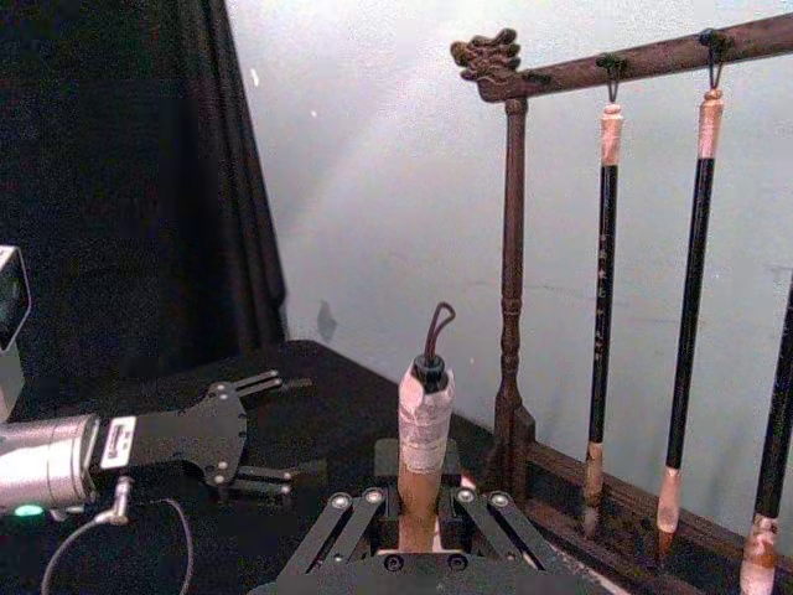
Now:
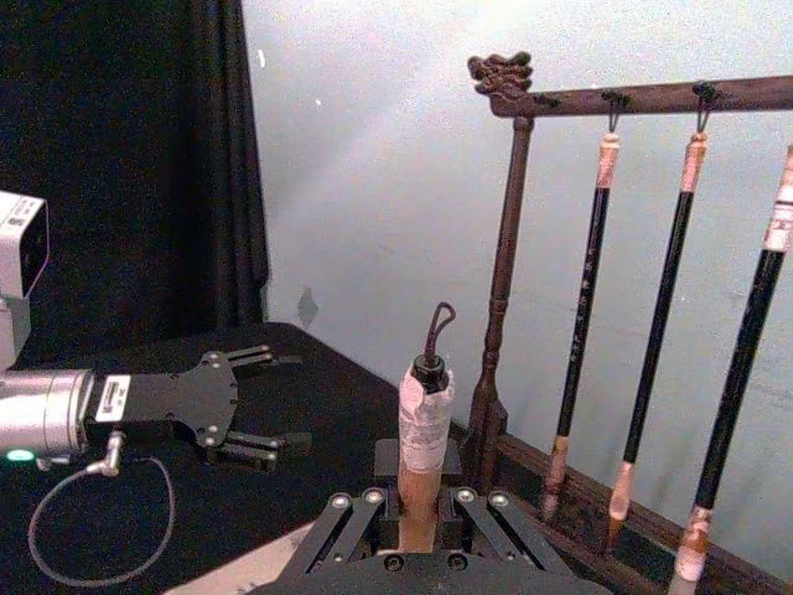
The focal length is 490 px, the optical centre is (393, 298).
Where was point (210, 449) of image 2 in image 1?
[220, 487]
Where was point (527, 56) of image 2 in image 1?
[512, 33]
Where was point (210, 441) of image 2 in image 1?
[219, 479]
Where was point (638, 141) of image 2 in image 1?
[648, 111]
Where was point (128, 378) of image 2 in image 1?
[133, 419]
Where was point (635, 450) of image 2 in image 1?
[678, 452]
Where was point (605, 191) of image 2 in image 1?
[612, 169]
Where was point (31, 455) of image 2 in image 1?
[40, 509]
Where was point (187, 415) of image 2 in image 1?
[195, 453]
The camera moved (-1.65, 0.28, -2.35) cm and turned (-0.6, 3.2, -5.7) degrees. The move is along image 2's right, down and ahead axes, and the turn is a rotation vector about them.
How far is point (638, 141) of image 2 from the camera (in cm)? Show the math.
Match in image 1: (648, 111)
Lens distortion: small
Without the rotation = (648, 111) rotated by (0.6, -3.2, 5.7) degrees = (632, 135)
Parallax in x = 632 - 638 = -6 px, too small to triangulate
Estimated depth ≈ 37.4 cm
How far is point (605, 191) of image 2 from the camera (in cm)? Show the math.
Match in image 1: (612, 169)
Lens distortion: small
Without the rotation = (612, 169) rotated by (0.6, -3.2, 5.7) degrees = (592, 187)
Parallax in x = 592 - 605 = -13 px
Pixels from centre = 592 - 393 = 199 px
Depth = (focal length * move right - pixels from centre * move ahead) / parallax = (490 * (-1.65) - 199 * (-2.35)) / (-13) = (-808.5 - (-467.65)) / (-13) = -340.85 / (-13) = 26.2 cm
